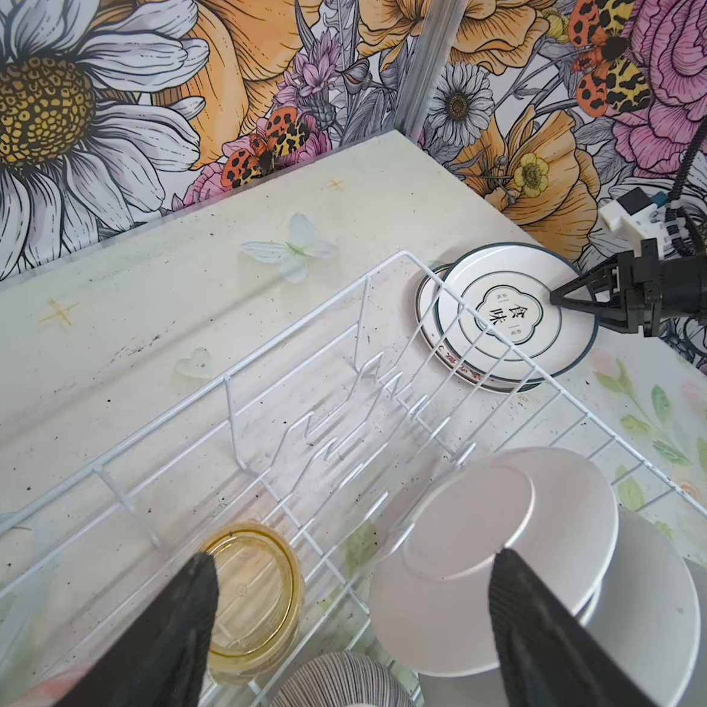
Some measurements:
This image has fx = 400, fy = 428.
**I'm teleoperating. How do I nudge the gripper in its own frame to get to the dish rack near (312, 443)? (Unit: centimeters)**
3.7 cm to the left / 15.6 cm down / 23.8 cm forward

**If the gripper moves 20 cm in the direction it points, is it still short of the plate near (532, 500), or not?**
no

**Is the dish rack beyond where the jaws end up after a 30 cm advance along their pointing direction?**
no

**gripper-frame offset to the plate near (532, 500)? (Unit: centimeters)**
11.2 cm to the right / 10.4 cm down / 12.1 cm forward

